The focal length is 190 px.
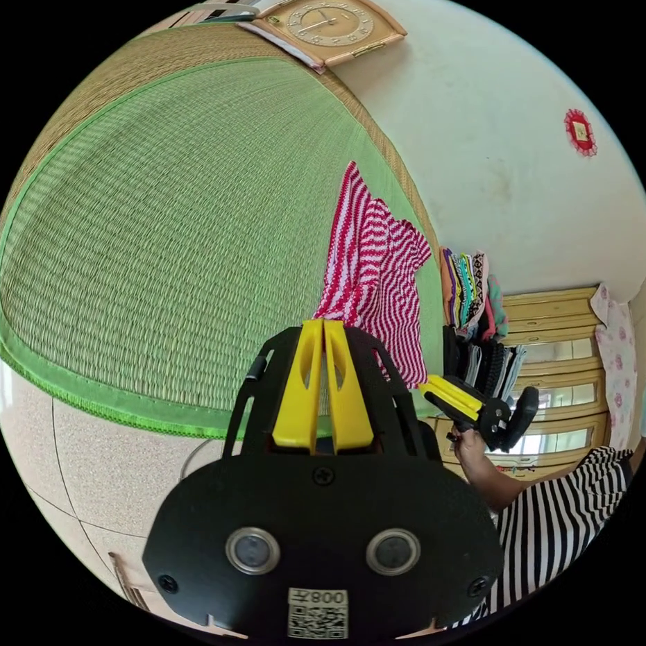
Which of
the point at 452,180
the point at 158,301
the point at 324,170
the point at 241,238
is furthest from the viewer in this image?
the point at 452,180

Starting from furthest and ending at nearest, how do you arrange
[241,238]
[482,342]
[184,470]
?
[482,342] > [184,470] > [241,238]

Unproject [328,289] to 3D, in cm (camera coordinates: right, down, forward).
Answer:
(0.7, -4.6, 26.2)

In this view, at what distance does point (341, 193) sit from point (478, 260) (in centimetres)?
123.3

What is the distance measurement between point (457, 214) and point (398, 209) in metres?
0.782

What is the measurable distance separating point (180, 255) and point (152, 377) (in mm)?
98

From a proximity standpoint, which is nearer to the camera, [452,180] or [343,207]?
[343,207]

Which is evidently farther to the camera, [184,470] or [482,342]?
[482,342]

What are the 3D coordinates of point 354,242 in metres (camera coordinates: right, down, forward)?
(0.052, -0.133, 0.306)

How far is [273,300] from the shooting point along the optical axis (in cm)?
19.8

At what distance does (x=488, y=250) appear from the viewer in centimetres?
111.4

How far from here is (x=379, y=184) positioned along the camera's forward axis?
0.475 meters

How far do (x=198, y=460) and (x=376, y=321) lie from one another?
2.916 feet

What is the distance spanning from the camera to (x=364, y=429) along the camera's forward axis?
0.211ft

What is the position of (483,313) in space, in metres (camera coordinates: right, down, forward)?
(1.246, -0.081, 1.219)

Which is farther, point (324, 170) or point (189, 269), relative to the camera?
point (324, 170)

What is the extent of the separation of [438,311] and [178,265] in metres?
1.036

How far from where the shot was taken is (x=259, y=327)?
182 millimetres

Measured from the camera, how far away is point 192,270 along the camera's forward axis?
13.9cm

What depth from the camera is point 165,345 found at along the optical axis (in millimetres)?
117

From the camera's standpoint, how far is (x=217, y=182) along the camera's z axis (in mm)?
155

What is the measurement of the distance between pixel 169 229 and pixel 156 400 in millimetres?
135

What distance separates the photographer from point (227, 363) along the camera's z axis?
0.503 feet
